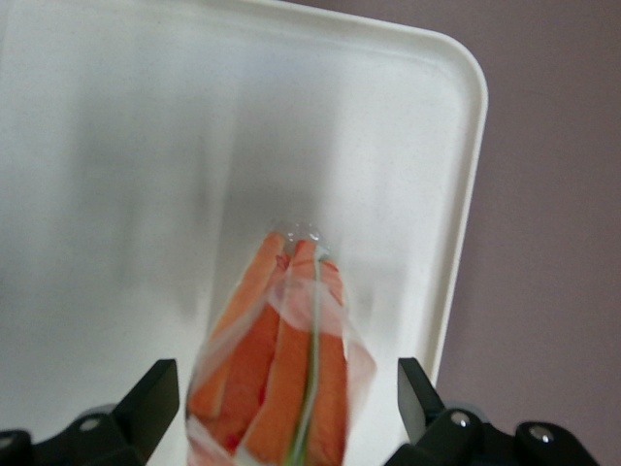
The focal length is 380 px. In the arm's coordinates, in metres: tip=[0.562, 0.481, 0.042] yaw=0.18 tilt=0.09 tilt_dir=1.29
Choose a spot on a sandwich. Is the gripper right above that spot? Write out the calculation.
Sandwich: at (282, 368)
Where the gripper would land: (291, 362)
Error right in the picture ~ -0.001 m
Error up in the picture ~ 0.012 m
Picture right, in the arm's axes = (cos(yaw), sin(yaw)) = (cos(0.18), sin(0.18)) = (0.984, 0.179)
Picture up, in the arm's axes = (-sin(yaw), cos(yaw)) = (-0.179, 0.984)
Move = error right * picture right + error up * picture up = -0.001 * (0.984, 0.179) + 0.012 * (-0.179, 0.984) = (-0.003, 0.012) m
New position = tip + move = (0.562, 0.481) + (-0.003, 0.012) = (0.559, 0.493) m
Length of the move = sqrt((-0.003)**2 + 0.012**2) = 0.012 m
Lined up (within 0.02 m)? 0.012 < 0.02, so yes
